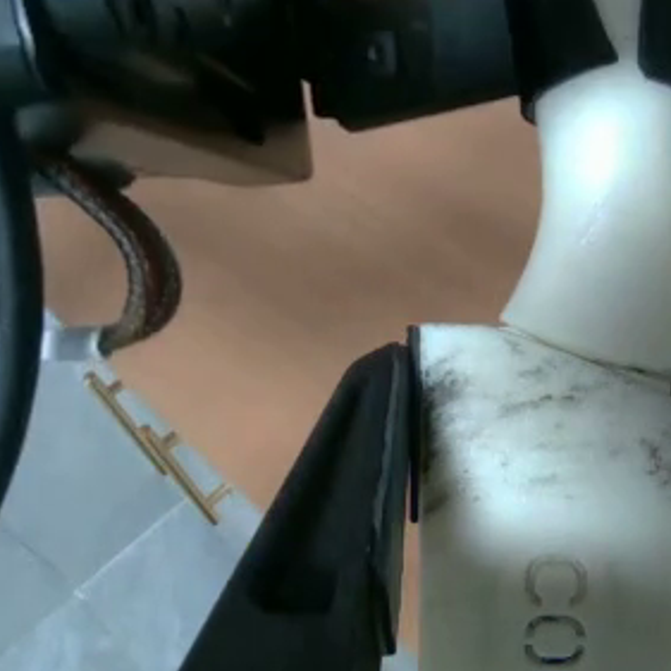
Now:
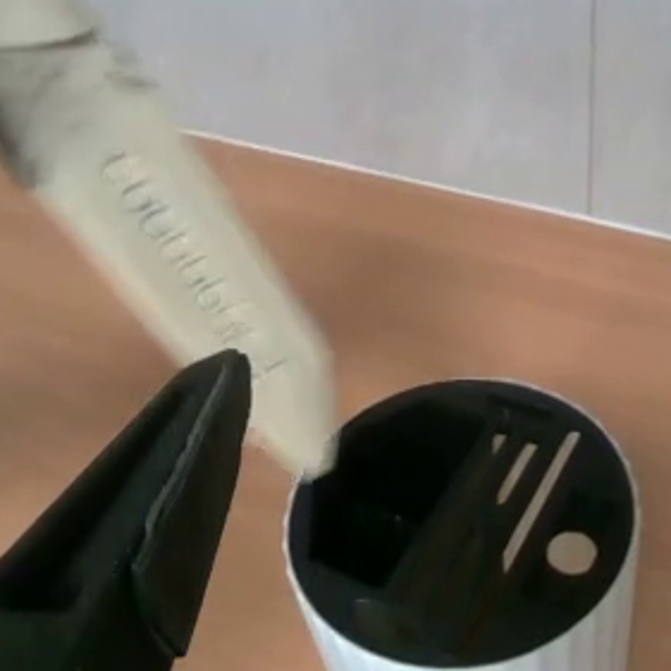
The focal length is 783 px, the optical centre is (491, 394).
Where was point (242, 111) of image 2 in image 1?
out of view
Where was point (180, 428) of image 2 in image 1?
on the gripper
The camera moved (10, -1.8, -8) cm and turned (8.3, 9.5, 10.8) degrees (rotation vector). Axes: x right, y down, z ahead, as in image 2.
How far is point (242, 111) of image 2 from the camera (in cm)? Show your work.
Match in image 1: out of view, so can't triangulate
Depth by eye ≈ 86.8 cm
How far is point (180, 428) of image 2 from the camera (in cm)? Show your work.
Match in image 1: it moves with the camera, so can't triangulate
Depth by eye ≈ 11.5 cm
